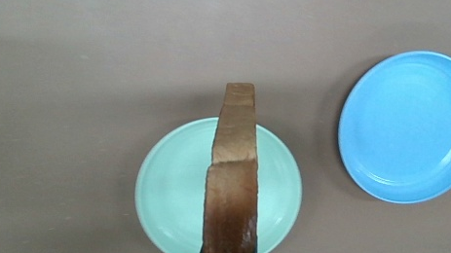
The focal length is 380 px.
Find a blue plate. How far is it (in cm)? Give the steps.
Pixel: (413, 115)
Edges: (412, 52), (412, 202)
Apparent size = 202 - 52 = 150 px
Physical size ≈ 20.0 cm
Depth = focal length × physical size / apparent size = 380 × 20.0 / 150 = 50.7 cm
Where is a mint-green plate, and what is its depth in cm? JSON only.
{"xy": [173, 170], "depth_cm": 46.7}
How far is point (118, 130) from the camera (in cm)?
45.5
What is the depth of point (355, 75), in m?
0.48
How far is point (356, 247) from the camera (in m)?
0.53
